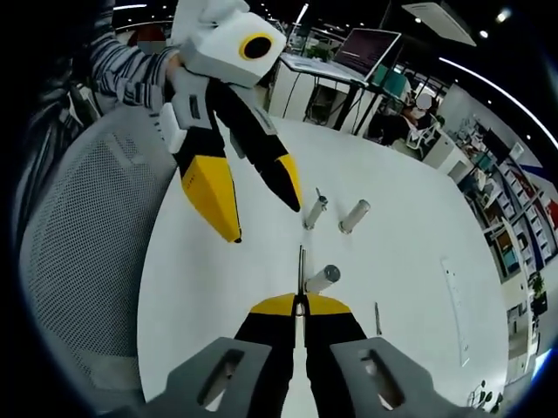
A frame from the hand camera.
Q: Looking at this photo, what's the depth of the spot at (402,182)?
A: 463 millimetres.
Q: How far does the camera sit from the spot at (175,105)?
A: 79 millimetres.
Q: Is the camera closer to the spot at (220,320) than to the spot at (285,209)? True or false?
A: True.
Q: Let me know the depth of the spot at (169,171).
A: 274 millimetres.
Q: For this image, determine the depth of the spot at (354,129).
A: 1897 millimetres.
